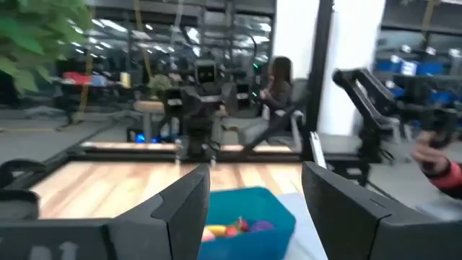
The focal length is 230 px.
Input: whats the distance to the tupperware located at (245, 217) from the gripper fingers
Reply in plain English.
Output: About 35.5 centimeters from the tupperware located at (245, 217).
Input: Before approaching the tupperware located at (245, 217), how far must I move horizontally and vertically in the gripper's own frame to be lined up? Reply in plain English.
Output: Move the gripper 1.2 centimeters right and 24.3 centimeters down.
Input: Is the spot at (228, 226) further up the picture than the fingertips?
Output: No.
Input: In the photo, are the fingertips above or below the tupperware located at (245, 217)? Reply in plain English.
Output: The fingertips appear above the tupperware located at (245, 217) in the photo.
